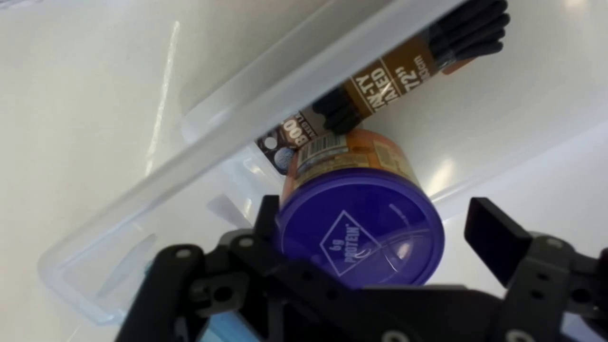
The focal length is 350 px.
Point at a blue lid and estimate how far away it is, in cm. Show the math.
Position in the image: (359, 222)
Edges: (294, 192), (438, 262)
Span in the image = sqrt((438 - 294)**2 + (262 - 192)**2) = 160 px
Physical span ~ 8.5 cm
Depth = focal length * physical span / span in the image = 350 * 8.5 / 160 = 18.6 cm
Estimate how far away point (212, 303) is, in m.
0.114
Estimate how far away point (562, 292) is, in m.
0.086
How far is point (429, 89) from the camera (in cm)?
21.9
